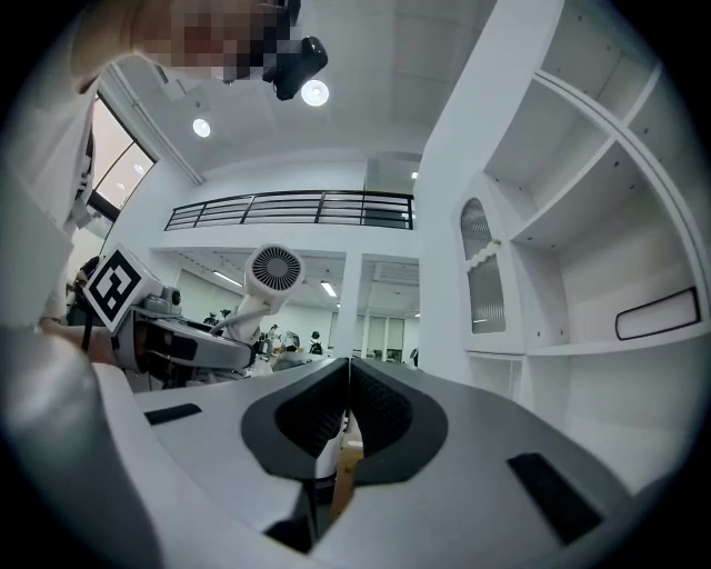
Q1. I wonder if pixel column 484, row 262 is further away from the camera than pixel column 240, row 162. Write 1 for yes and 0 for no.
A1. 0

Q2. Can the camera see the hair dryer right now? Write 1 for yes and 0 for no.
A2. 1

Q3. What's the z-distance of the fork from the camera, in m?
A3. I'd need a view that shows the fork, and this one doesn't.

